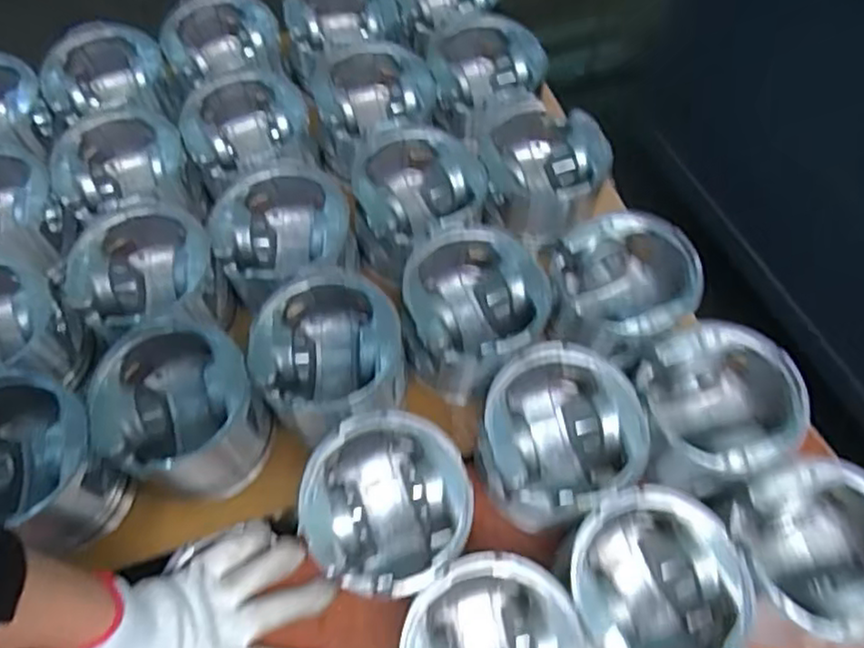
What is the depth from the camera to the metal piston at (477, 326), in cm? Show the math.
Edge pixels: (463, 227), (463, 405)
Physical span across the view ≈ 14.0 cm
Apparent span = 405 - 227 = 178 px
Focal length ≈ 680 px
Distance from the camera = focal length · physical span / apparent span = 680 · 14.0 / 178 = 53.5 cm
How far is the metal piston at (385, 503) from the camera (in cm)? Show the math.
Edge pixels: (389, 409), (389, 597)
Physical span across the view ≈ 13.0 cm
Apparent span = 597 - 409 = 188 px
Distance from the camera = focal length · physical span / apparent span = 680 · 13.0 / 188 = 47.0 cm
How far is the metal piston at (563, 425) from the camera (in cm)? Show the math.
Edge pixels: (547, 341), (547, 529)
Physical span across the view ≈ 13.6 cm
Apparent span = 529 - 341 = 188 px
Distance from the camera = focal length · physical span / apparent span = 680 · 13.6 / 188 = 49.2 cm
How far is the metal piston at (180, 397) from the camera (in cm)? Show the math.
Edge pixels: (87, 411), (270, 411)
Physical span across the view ≈ 13.6 cm
Apparent span = 270 - 87 = 183 px
Distance from the camera = focal length · physical span / apparent span = 680 · 13.6 / 183 = 50.5 cm
